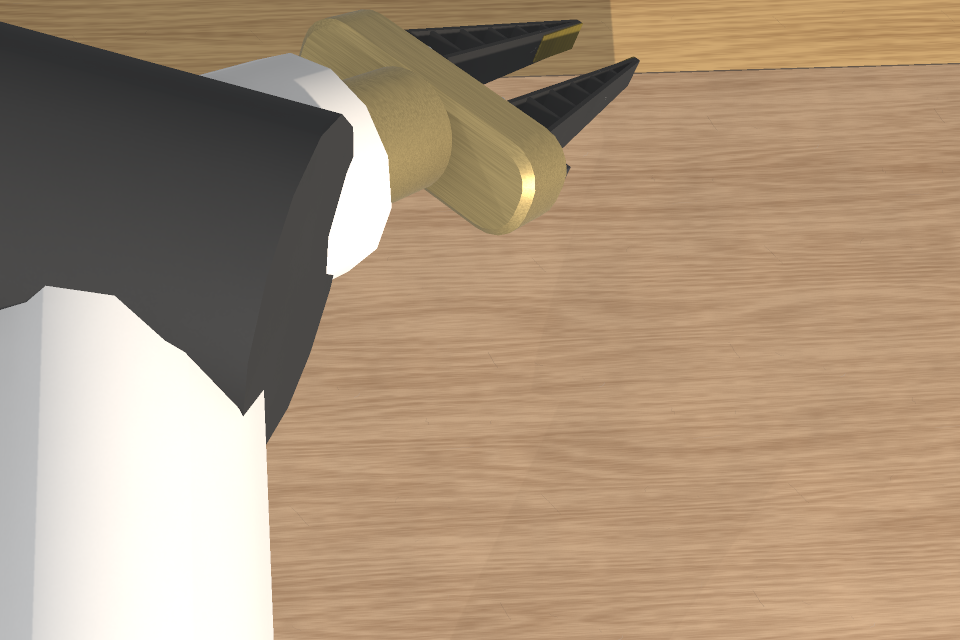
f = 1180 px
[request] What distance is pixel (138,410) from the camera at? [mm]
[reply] 258
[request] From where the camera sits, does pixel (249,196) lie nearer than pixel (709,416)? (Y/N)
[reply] Y
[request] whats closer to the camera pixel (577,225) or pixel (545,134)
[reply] pixel (545,134)
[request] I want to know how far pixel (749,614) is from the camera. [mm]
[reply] 771
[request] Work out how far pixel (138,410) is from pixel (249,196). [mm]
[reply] 53
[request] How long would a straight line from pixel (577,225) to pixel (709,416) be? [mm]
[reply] 161
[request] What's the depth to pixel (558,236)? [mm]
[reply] 824
